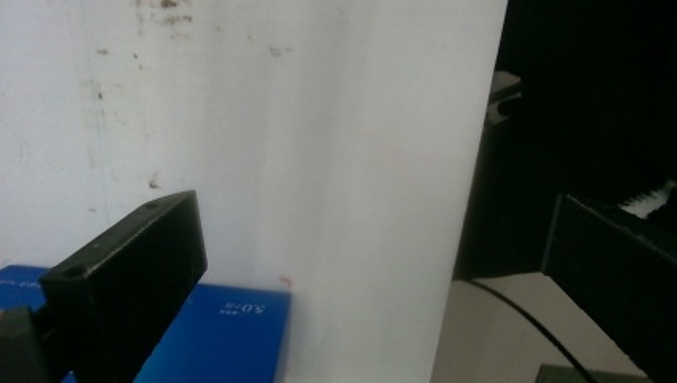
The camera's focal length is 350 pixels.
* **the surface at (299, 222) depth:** 11.4 inches
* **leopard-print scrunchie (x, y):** not visible
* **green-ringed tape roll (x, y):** not in view
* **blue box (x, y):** (227, 335)
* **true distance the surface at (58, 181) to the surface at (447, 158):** 12.4 inches
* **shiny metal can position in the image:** no shiny metal can in view
